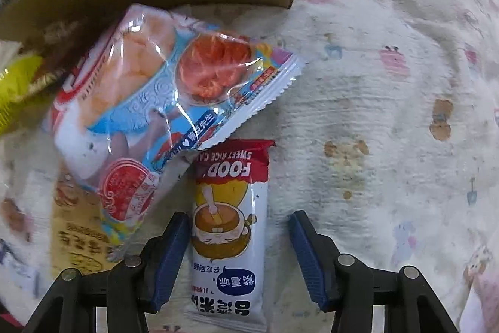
> Planning a pinch grasp: is the rice cake packet at 229,239 narrower than the 7.3 centimeters finger gap? (Y/N)
Y
> Guess how far the rice cake packet at 229,239 is from the lens.
9.7 centimeters
